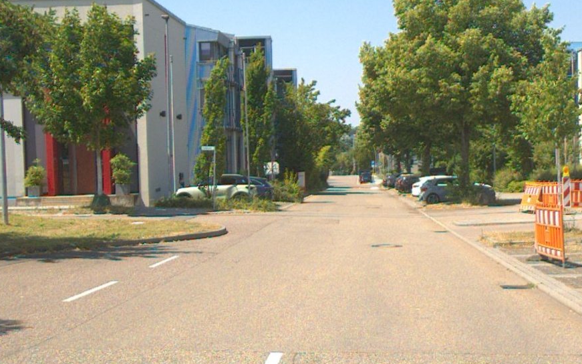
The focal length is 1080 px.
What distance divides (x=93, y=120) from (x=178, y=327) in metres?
34.8

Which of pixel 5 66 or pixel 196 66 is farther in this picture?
pixel 196 66

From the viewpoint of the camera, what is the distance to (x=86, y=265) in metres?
21.0

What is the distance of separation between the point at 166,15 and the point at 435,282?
139 ft

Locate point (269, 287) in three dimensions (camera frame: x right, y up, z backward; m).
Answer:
(-0.33, -1.56, -16.76)

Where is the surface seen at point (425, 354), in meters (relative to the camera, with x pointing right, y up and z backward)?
(1.28, -1.57, -10.19)

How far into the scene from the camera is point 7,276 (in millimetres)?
18527

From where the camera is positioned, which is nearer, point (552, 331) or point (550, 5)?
point (552, 331)

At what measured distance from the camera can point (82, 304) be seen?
47.4 ft

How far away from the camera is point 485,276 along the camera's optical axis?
60.3ft

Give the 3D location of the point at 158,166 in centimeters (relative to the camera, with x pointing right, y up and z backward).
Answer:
(-661, 71, -5440)

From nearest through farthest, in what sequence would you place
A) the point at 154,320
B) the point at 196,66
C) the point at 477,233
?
the point at 154,320 → the point at 477,233 → the point at 196,66

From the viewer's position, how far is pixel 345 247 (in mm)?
26184

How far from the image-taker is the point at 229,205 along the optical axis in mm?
49617

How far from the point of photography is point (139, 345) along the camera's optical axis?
1081 cm

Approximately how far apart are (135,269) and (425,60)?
31745mm

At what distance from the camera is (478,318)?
12834 millimetres

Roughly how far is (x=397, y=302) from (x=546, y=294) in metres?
2.45

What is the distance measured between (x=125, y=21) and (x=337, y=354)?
4339 cm

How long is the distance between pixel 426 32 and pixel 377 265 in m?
32.4

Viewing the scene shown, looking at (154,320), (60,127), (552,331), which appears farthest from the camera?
(60,127)

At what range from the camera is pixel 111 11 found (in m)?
51.8

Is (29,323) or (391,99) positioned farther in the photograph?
(391,99)
